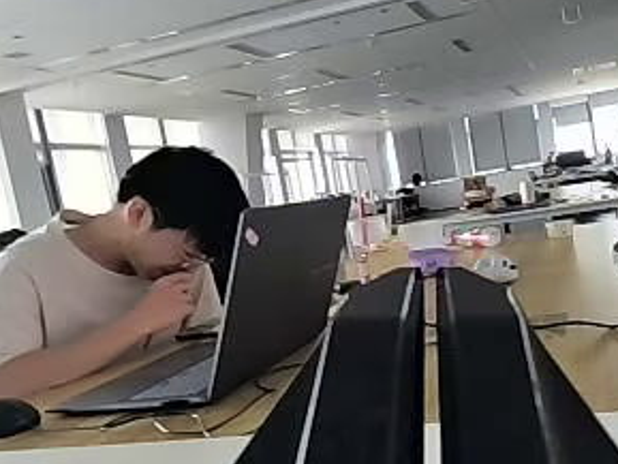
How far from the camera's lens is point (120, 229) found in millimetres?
1106

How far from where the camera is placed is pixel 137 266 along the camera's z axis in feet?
3.653

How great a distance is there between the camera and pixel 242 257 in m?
0.758

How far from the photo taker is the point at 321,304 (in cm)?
100.3

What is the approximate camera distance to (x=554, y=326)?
812 millimetres

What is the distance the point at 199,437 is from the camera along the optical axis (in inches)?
27.36

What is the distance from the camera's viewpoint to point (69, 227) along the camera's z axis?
44.47 inches

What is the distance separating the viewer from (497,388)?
0.064 metres

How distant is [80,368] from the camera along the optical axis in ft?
3.406
